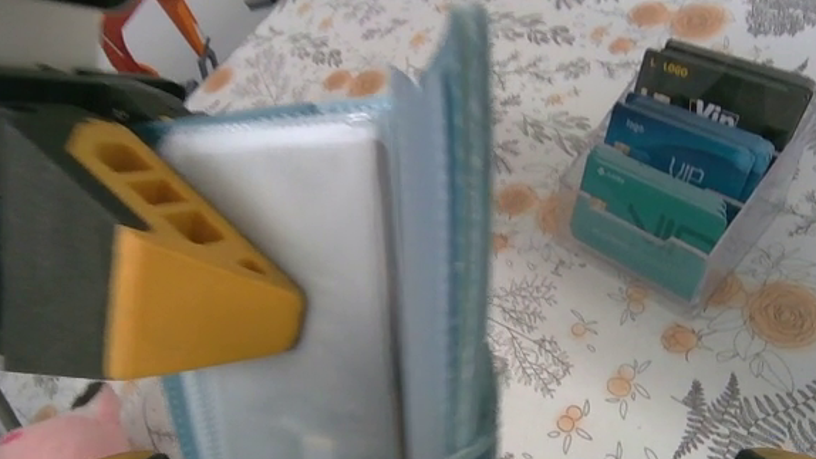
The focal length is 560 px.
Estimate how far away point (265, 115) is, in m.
0.122
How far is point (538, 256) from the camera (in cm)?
38.1
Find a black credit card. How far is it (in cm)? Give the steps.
Position in the image: (729, 94)
Endpoints: (644, 56), (799, 120)
Size in the image = √((799 - 644)² + (120 - 56)²) = 168 px
Actual size ≈ 9.5 cm
Distance = focal length · actual size / size in the image = 560 · 9.5 / 168 = 31.7 cm
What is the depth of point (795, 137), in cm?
29.3
